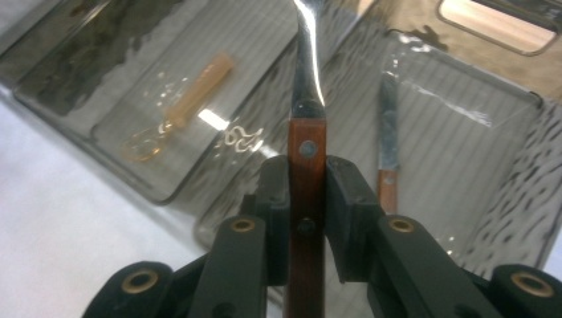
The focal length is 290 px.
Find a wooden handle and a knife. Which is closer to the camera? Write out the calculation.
Wooden handle: at (180, 113), depth ≈ 25.8 cm
Knife: at (387, 180), depth ≈ 23.0 cm
Depths: 23.0 < 25.8
Closer to the camera: knife
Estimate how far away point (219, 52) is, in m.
0.29
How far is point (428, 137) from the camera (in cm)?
24.2
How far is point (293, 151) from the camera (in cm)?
8.4
